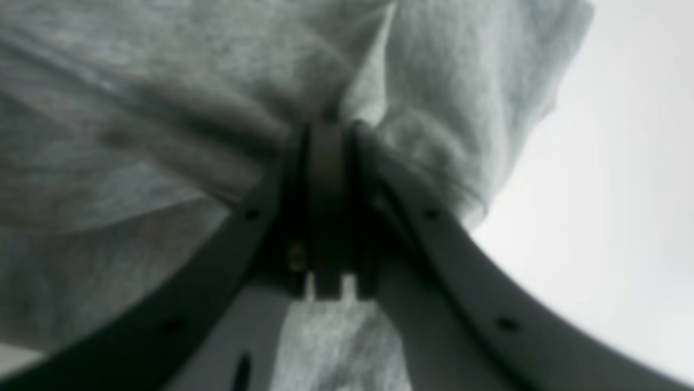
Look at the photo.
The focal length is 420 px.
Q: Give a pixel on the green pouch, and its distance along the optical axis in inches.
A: This image doesn't seem to have a green pouch in it.
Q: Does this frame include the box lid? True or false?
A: False.
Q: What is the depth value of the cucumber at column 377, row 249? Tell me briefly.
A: I can't tell, because I don't see any cucumber.
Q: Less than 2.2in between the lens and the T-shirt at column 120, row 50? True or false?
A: False.
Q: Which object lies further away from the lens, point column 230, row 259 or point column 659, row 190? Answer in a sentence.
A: Out of point column 230, row 259 and point column 659, row 190, the one further from the camera is point column 659, row 190.
